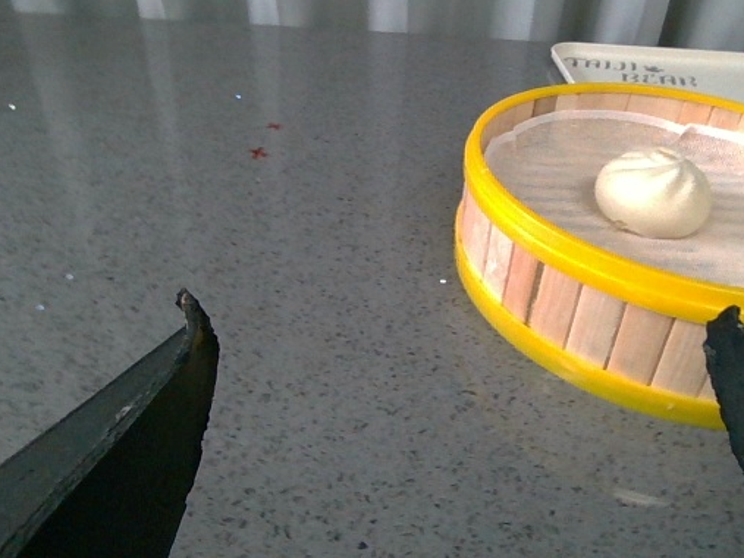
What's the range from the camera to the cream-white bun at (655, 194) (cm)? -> 29.5 centimetres.
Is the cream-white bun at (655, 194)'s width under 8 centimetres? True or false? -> True.
